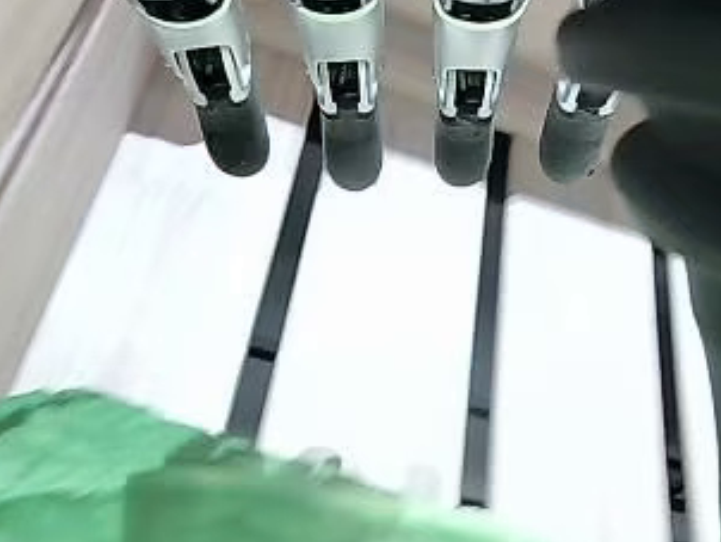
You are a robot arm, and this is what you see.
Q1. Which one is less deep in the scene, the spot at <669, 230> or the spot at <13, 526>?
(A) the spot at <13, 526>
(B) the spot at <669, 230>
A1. (B)

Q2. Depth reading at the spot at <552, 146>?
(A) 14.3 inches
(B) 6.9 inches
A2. (B)

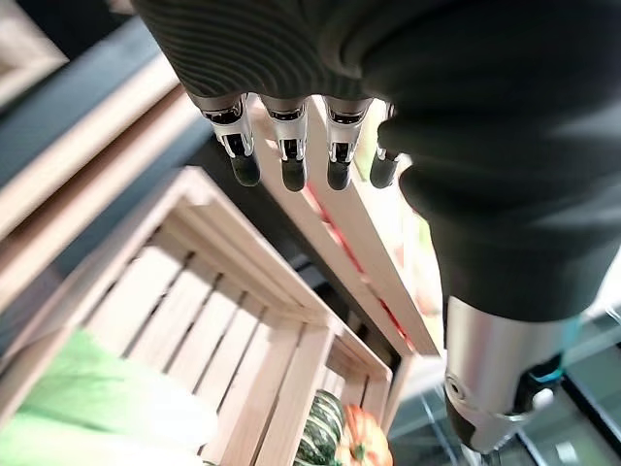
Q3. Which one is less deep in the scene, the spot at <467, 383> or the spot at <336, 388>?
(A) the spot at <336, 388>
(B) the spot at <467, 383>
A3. (B)

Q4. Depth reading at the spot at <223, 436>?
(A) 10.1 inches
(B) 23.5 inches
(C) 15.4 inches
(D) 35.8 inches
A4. (B)

